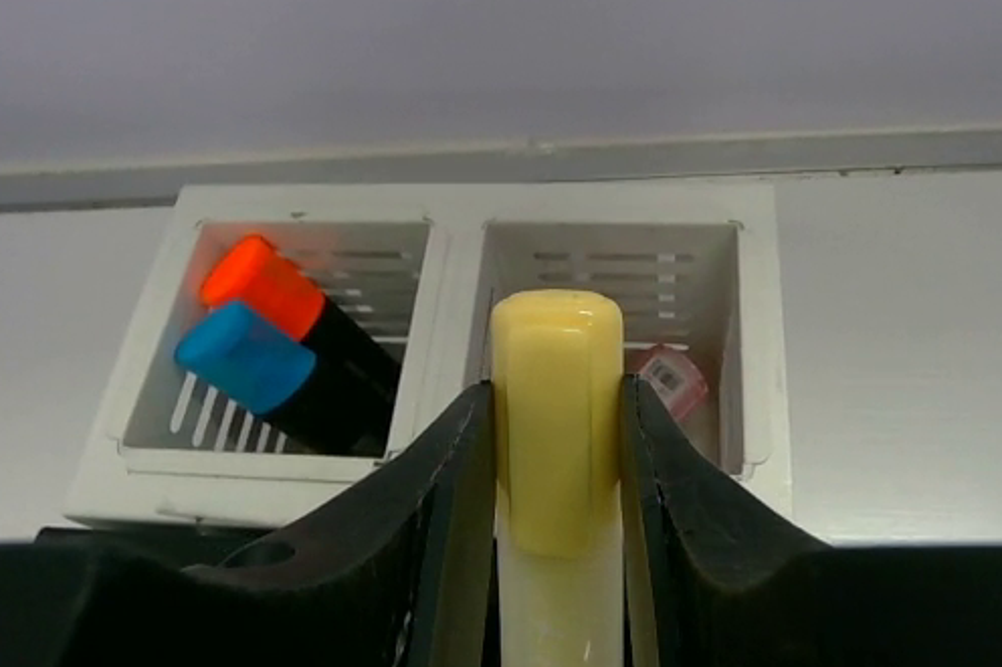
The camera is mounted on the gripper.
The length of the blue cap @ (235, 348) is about 34 mm.
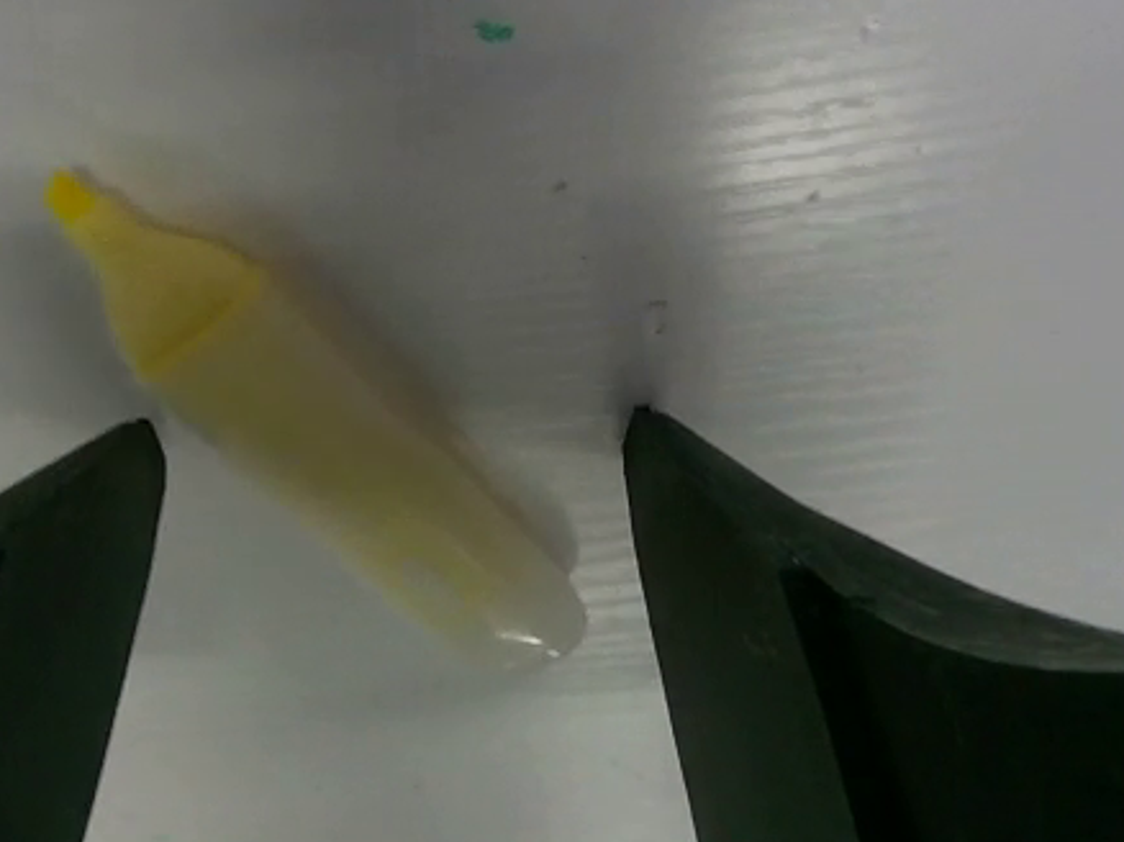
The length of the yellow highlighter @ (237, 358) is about 107 mm.
